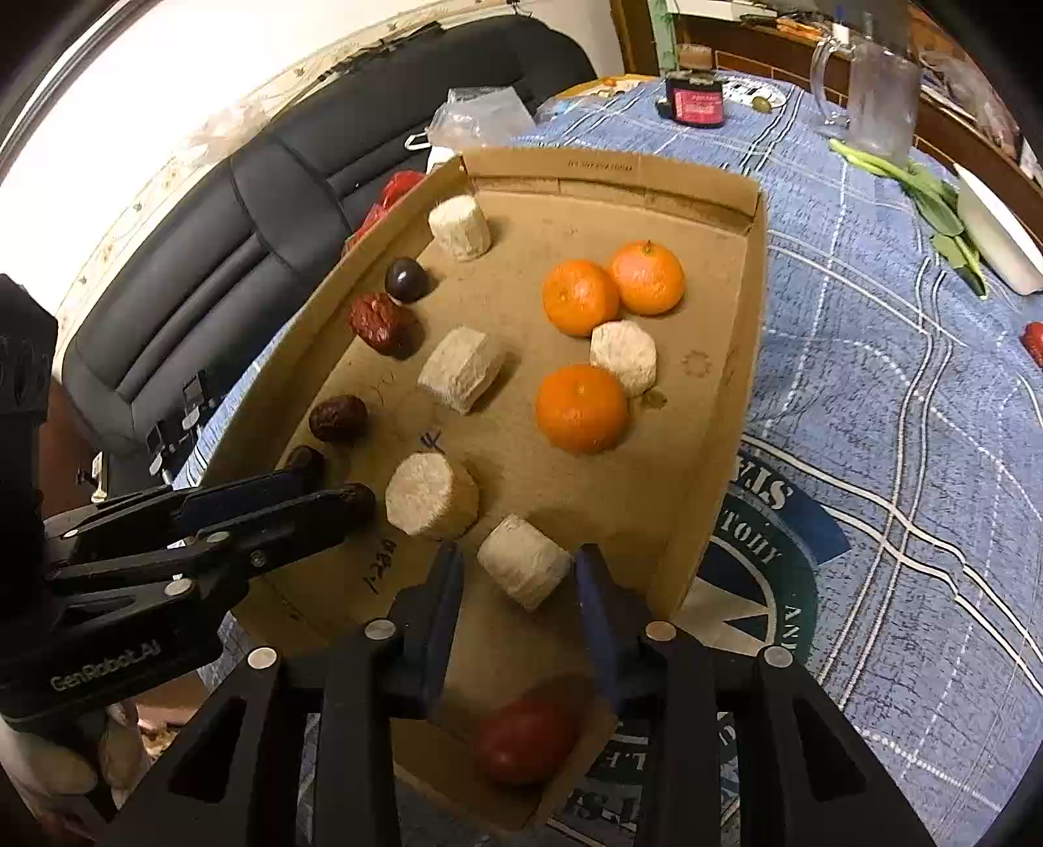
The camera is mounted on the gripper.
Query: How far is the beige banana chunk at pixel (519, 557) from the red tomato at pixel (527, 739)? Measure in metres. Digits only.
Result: 0.058
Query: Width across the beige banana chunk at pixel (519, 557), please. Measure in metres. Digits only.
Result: 0.027
